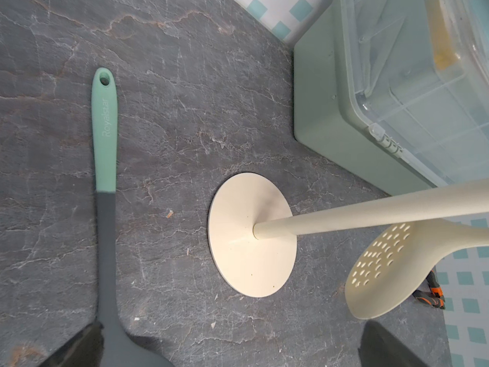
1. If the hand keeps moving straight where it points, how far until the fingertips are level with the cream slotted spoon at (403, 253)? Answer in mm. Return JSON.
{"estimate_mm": 88}
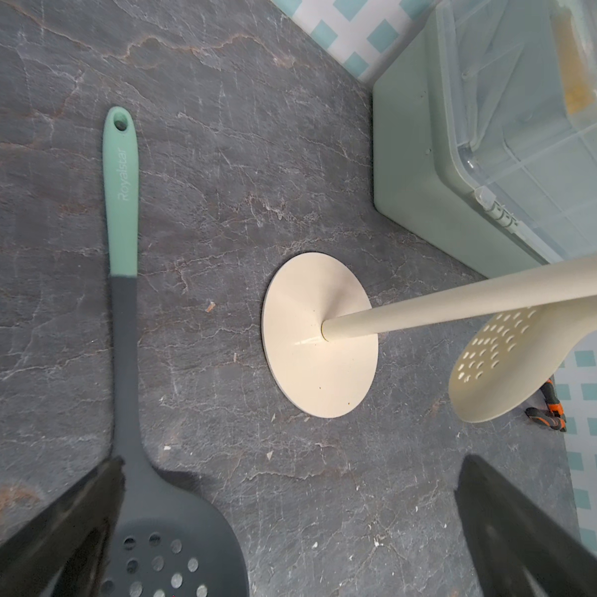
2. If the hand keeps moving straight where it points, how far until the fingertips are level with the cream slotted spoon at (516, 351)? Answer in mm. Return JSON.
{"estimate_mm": 92}
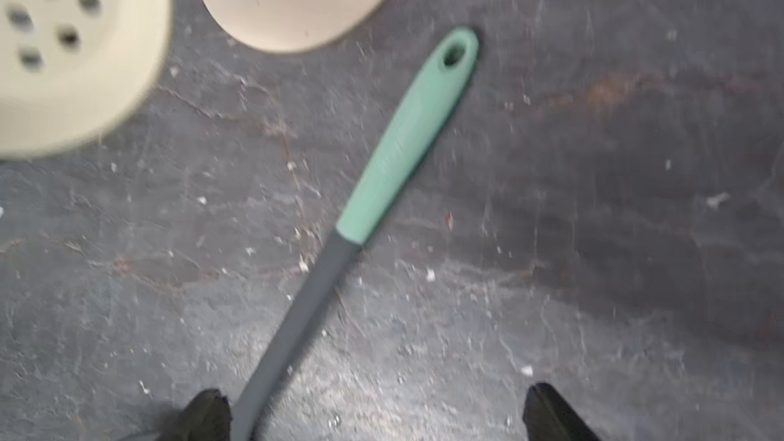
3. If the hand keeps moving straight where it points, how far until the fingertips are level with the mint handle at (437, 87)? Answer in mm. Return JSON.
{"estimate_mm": 129}
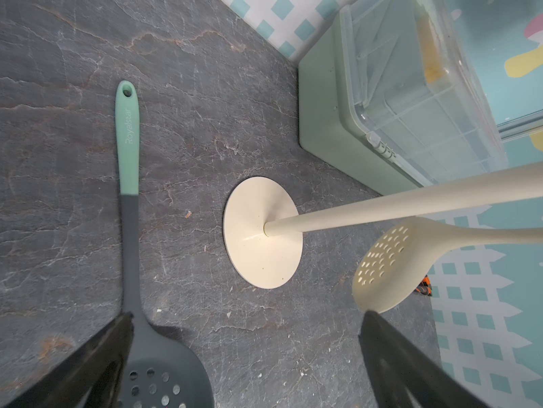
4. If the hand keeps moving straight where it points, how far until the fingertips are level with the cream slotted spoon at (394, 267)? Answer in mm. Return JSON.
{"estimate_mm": 79}
